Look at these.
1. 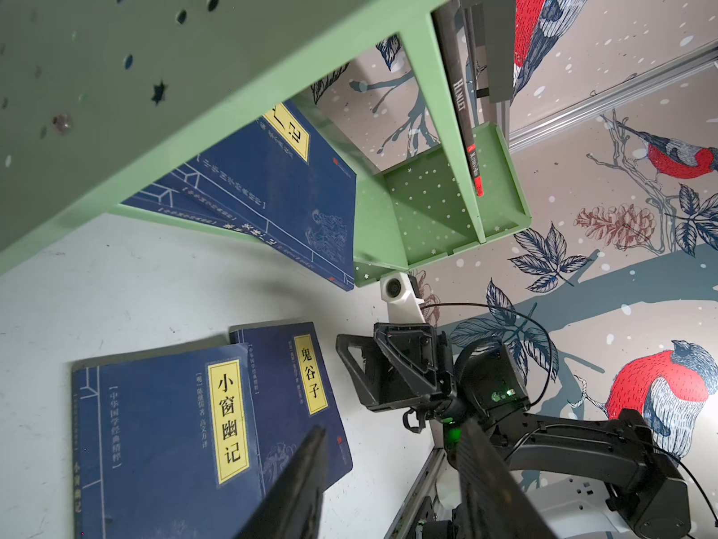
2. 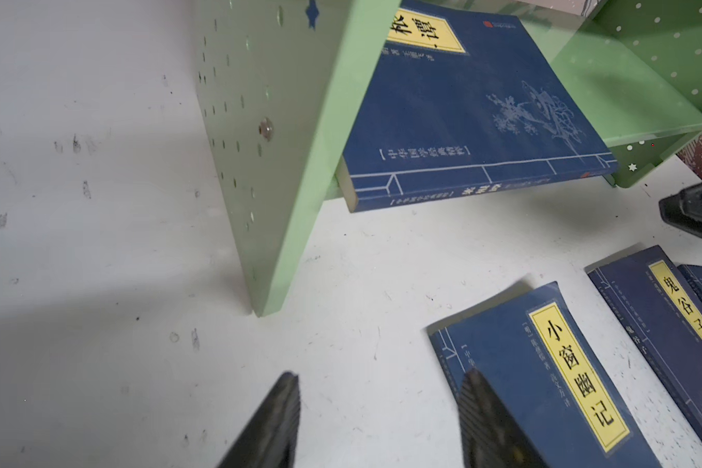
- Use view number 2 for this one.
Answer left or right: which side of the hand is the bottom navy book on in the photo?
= right
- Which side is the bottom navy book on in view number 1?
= left
